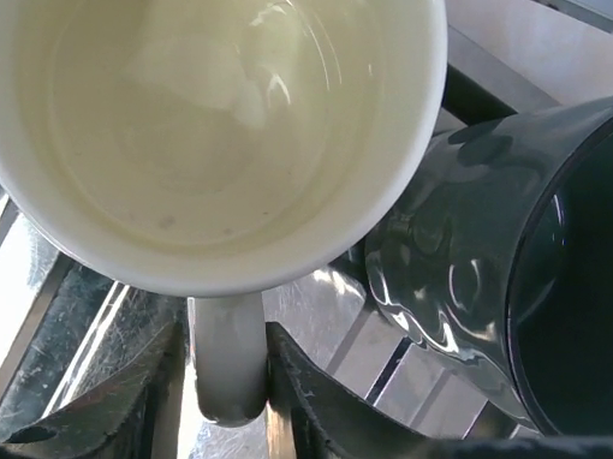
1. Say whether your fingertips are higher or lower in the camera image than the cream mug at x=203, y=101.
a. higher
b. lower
b
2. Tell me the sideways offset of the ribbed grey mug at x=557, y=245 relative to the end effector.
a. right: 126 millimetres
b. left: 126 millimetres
a
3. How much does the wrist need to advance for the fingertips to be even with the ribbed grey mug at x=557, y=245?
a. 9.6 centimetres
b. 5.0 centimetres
b
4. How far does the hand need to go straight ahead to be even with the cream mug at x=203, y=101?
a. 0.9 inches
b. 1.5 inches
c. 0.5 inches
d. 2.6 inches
b
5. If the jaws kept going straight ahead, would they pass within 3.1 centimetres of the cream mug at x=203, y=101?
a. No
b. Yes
a
